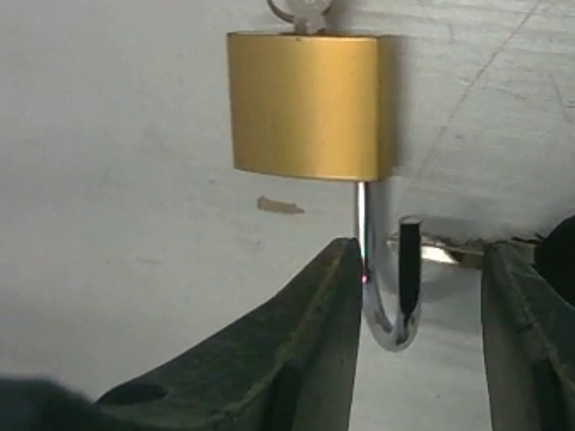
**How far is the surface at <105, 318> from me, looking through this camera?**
About 8.5in.

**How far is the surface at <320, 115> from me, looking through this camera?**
About 6.2in.

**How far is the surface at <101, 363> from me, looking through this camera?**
About 8.7in.

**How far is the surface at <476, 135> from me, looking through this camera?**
About 6.1in.

